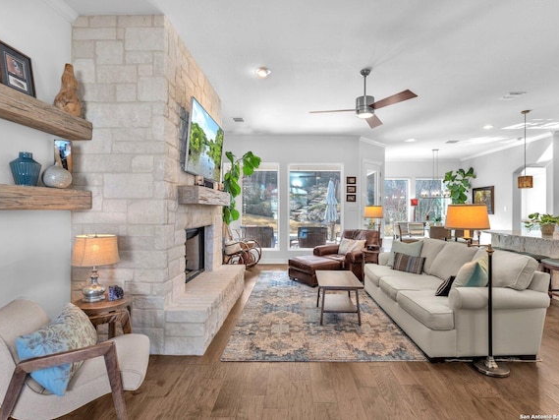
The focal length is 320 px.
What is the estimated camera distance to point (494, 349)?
265 cm

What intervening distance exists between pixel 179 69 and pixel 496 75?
3798 mm

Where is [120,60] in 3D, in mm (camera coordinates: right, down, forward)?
(-1444, -1358, 2939)

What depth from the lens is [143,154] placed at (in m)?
2.91

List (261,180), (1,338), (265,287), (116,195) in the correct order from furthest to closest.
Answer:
1. (261,180)
2. (265,287)
3. (116,195)
4. (1,338)

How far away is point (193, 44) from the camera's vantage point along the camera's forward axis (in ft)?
11.1

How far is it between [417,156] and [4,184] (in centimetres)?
1002

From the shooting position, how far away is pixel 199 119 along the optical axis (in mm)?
3458

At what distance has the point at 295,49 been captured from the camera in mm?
3373

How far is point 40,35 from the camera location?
8.58 ft

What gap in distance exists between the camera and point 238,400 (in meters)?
2.22

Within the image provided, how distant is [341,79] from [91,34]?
2764mm

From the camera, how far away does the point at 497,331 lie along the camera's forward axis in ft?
8.71

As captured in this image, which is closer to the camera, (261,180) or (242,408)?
(242,408)

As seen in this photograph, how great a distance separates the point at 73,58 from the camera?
296 cm

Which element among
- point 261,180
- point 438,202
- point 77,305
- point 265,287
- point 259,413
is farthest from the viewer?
point 438,202

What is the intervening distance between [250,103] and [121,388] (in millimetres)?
4272

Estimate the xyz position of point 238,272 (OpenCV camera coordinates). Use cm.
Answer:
(-57, 88, 447)

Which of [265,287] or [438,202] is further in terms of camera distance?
[438,202]

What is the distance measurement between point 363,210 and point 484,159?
462 centimetres

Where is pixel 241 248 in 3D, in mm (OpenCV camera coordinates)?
(-739, 746, 6204)

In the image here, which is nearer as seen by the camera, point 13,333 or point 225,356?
point 13,333

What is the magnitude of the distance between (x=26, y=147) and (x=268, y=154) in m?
5.20
